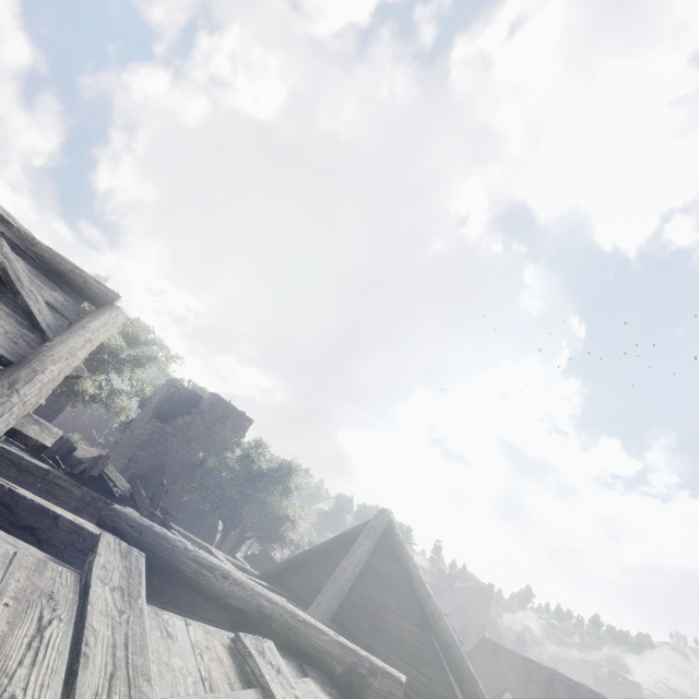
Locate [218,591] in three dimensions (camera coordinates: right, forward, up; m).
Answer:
(-1.70, 4.55, -3.15)

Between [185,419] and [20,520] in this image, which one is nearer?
[20,520]

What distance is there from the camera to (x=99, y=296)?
6.55 m

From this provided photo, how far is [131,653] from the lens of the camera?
2.25 m

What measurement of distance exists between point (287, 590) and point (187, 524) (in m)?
16.3

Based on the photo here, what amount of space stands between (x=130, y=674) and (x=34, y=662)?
1.74 ft

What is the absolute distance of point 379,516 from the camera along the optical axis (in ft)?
34.2

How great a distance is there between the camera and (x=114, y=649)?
219cm

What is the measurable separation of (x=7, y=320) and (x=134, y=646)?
411 cm

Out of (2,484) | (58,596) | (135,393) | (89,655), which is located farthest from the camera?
(135,393)

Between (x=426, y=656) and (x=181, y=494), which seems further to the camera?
(x=181, y=494)

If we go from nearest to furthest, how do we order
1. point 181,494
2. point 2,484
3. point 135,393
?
point 2,484, point 181,494, point 135,393

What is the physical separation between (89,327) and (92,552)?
3.62 metres

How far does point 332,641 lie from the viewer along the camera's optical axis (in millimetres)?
4129

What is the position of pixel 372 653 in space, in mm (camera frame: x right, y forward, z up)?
(568, 8461, -7364)

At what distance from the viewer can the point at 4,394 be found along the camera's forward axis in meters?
3.29

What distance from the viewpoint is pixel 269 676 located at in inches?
116

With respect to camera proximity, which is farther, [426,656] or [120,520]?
[426,656]

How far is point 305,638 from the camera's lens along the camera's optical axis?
4.14 m

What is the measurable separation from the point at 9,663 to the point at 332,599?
662 centimetres

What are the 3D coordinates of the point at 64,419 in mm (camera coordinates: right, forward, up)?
(-38643, 47469, -9568)

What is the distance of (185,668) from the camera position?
8.50 ft

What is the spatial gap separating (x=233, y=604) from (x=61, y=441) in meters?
7.27
